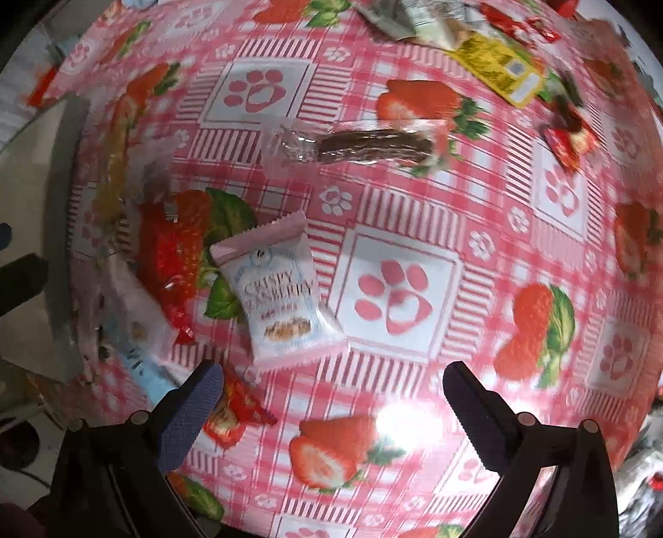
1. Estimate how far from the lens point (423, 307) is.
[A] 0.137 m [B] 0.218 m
A
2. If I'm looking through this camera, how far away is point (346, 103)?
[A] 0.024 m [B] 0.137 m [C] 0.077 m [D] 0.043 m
B
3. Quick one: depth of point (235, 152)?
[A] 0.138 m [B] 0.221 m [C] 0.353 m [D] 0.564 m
A
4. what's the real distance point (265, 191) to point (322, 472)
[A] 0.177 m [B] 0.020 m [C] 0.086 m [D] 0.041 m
A
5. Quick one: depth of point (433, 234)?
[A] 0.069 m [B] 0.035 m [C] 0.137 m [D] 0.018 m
C
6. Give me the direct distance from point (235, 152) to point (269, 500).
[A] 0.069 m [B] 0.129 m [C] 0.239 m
C
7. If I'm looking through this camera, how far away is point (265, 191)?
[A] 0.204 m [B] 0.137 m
B
